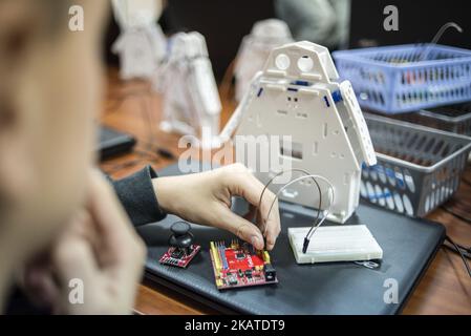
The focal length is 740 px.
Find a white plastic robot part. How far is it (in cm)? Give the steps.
Location: (308, 125)
Opposite edges: (271, 54), (350, 213)
Size in pixels = √((350 - 271)² + (213 - 54)²) = 178 px
True size ≈ 19.9 cm
Distance = focal length × true size / size in pixels = 740 × 19.9 / 178 = 82.7 cm
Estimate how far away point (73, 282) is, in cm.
54.2
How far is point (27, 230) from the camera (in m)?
0.475
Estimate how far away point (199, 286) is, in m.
0.726
